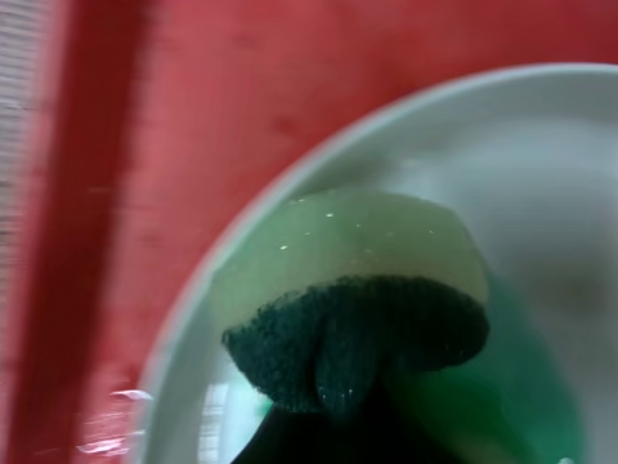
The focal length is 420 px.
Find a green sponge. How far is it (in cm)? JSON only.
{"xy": [349, 289], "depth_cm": 8.6}
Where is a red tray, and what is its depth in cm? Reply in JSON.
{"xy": [197, 89], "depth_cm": 9.3}
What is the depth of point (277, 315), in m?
0.086
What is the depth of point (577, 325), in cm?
11.1
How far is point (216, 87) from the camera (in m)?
0.094
